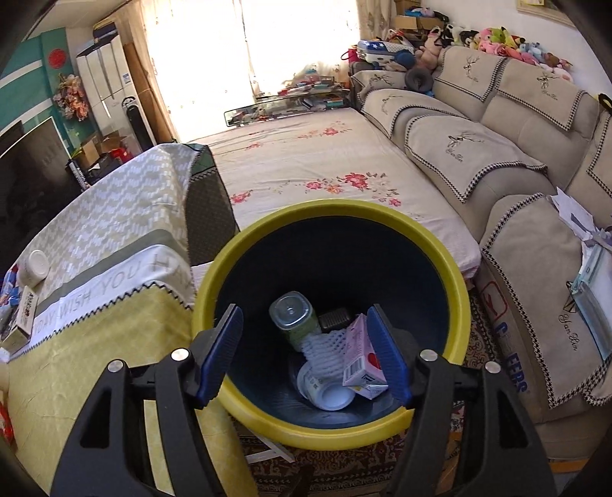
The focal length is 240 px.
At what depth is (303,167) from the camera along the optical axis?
4.110 ft

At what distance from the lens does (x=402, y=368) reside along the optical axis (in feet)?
0.231

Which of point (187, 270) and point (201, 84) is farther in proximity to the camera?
point (201, 84)

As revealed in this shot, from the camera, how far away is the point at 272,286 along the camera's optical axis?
280mm

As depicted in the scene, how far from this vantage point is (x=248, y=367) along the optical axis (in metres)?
0.218

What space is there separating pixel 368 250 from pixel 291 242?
8.8cm

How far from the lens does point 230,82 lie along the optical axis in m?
1.984

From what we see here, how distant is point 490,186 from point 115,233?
3.236ft

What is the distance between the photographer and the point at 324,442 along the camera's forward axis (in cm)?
10.8

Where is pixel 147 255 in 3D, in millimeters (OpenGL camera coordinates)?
(-140, -5, -177)

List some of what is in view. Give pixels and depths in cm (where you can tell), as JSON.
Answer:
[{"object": "clear bottle", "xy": [292, 315]}, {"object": "sofa", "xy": [497, 153]}, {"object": "white cup", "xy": [325, 388], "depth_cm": 27.3}, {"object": "pink carton", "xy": [361, 353], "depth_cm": 25.7}, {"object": "yellow-rimmed bin", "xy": [328, 214], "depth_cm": 25.3}]

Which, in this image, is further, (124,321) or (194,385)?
(124,321)

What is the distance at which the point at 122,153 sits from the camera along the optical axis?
1.610 m

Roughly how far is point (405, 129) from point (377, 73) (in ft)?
2.696

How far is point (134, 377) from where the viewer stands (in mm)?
61

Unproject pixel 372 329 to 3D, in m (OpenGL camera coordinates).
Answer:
(0.034, -0.039, -0.109)

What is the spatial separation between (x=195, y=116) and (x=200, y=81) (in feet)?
1.391

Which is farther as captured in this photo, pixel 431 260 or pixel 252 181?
pixel 252 181
